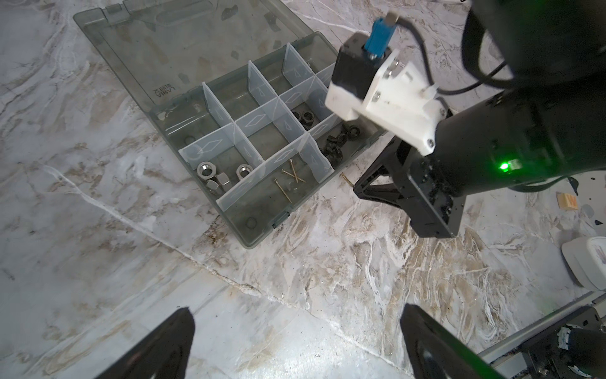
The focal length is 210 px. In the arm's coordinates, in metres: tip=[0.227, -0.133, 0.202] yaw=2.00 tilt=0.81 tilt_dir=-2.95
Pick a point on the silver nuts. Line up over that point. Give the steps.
Silver nuts: at (225, 179)
Going straight down, the gripper lands at: (260, 291)
Error right in the image ≈ -0.055 m
Error up in the image ≈ 0.130 m
Image right, in the arm's axes = (cos(yaw), sin(yaw)) = (cos(2.00), sin(2.00)) = (-0.416, 0.909)
Image up, in the arm's axes = (-sin(yaw), cos(yaw)) = (-0.909, -0.416)
Move = error right * image right + error up * image up = -0.055 * (-0.416, 0.909) + 0.130 * (-0.909, -0.416) = (-0.095, -0.104) m
Goal = tip + move = (0.227, -0.133) + (-0.095, -0.104) = (0.132, -0.237) m
Length of the move = sqrt((-0.095)^2 + (-0.104)^2) = 0.141 m
Already lined up (within 0.02 m)? 0.141 >= 0.02, so no
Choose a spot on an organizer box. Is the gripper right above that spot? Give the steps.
Organizer box: at (262, 234)
Going straight down, the gripper lands at: (260, 291)
Error right in the image ≈ -0.004 m
Error up in the image ≈ 0.063 m
Image right, in the arm's axes = (cos(yaw), sin(yaw)) = (cos(2.00), sin(2.00)) = (-0.416, 0.909)
Image up, in the arm's axes = (-sin(yaw), cos(yaw)) = (-0.909, -0.416)
Move = error right * image right + error up * image up = -0.004 * (-0.416, 0.909) + 0.063 * (-0.909, -0.416) = (-0.056, -0.030) m
Goal = tip + move = (0.227, -0.133) + (-0.056, -0.030) = (0.171, -0.163) m
Length of the move = sqrt((-0.056)^2 + (-0.030)^2) = 0.064 m
Lined up (within 0.02 m)? 0.064 >= 0.02, so no
